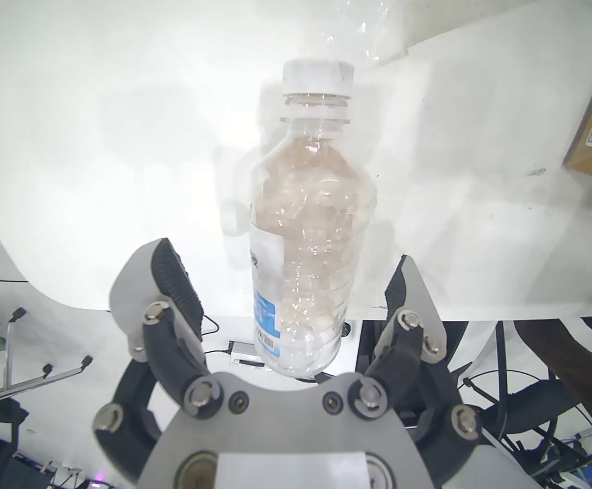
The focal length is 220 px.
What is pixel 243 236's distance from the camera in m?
0.166

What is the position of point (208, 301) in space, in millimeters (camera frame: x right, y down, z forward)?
(-73, 51, 203)

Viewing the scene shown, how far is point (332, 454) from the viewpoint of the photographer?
46mm

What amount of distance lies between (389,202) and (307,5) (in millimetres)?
117

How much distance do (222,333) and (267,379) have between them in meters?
0.403

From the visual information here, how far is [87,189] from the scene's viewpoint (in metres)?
0.148

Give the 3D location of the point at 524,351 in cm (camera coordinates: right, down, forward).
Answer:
(147.2, 65.4, 124.4)

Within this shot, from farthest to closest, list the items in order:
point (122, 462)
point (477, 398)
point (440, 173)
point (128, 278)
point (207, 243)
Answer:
point (477, 398)
point (207, 243)
point (440, 173)
point (128, 278)
point (122, 462)

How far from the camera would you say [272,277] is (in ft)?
0.382

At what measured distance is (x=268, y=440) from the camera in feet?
0.157

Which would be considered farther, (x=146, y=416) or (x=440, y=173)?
(x=440, y=173)

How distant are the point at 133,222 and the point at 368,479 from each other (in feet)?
0.624

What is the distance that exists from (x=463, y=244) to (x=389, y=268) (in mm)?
58

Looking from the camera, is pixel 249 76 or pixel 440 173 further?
pixel 440 173

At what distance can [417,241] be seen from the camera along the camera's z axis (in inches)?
6.54

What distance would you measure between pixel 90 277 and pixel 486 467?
68.2 centimetres

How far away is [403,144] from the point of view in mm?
131

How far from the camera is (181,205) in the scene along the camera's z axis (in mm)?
154

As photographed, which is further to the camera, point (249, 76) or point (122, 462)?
point (249, 76)

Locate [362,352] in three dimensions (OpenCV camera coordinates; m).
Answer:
(0.226, 0.321, 0.664)

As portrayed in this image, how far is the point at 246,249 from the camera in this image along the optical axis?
0.173 meters

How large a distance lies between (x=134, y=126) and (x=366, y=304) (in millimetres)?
219

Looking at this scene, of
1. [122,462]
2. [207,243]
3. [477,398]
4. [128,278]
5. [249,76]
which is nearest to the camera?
[122,462]
